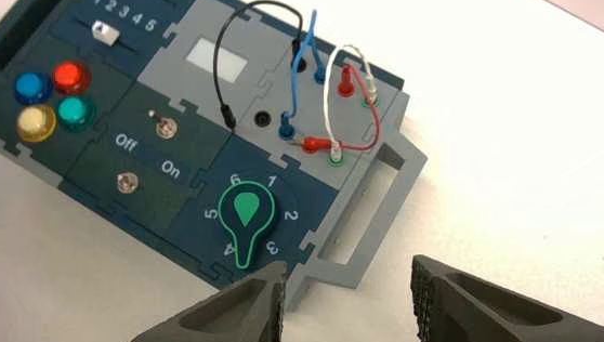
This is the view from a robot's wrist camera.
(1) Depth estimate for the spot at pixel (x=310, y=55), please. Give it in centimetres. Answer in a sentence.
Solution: Looking through the camera, the spot at pixel (x=310, y=55) is about 39.6cm away.
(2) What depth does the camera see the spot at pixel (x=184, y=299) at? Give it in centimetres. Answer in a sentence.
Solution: The spot at pixel (x=184, y=299) is at a depth of 42.4cm.
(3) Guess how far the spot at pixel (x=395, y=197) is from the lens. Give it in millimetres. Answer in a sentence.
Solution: The z-distance from the camera to the spot at pixel (x=395, y=197) is 351mm.
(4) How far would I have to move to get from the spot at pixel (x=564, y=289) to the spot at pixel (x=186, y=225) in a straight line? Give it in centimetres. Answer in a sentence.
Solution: The spot at pixel (x=564, y=289) and the spot at pixel (x=186, y=225) are 33.6cm apart.
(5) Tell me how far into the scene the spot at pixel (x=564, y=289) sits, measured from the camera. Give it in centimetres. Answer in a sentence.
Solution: From the lens, the spot at pixel (x=564, y=289) is about 40.0cm away.
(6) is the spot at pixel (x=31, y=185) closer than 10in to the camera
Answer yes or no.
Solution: No.
